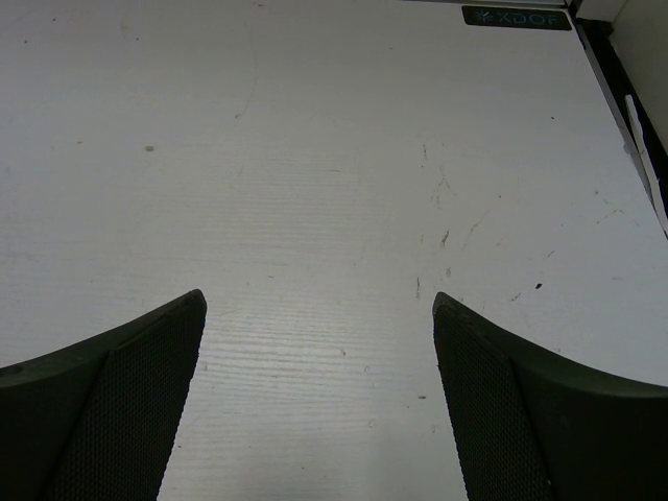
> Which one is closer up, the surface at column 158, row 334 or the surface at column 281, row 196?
The surface at column 158, row 334.
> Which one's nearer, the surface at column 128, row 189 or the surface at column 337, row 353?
The surface at column 337, row 353.
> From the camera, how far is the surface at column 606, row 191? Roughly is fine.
Approx. 32 cm.
